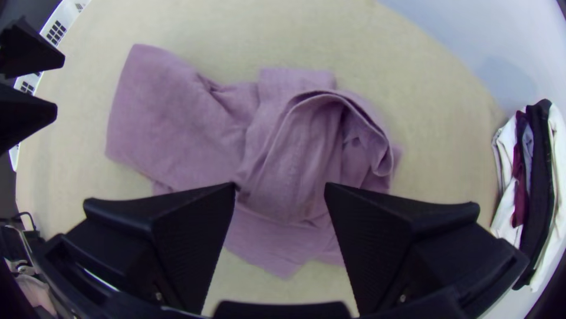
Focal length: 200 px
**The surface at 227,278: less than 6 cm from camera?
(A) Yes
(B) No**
B

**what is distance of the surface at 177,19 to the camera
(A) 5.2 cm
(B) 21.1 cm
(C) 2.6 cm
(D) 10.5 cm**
B

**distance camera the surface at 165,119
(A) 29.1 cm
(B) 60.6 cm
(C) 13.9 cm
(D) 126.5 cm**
C

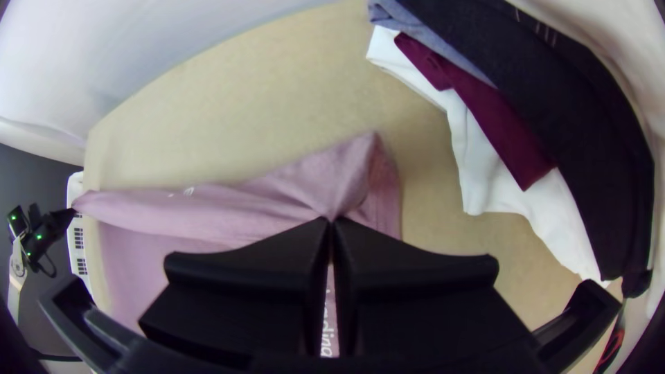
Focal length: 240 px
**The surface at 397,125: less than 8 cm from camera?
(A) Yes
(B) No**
B

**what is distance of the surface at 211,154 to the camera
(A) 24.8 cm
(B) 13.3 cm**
A

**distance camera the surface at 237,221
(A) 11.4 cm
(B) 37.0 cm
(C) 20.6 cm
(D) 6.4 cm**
C

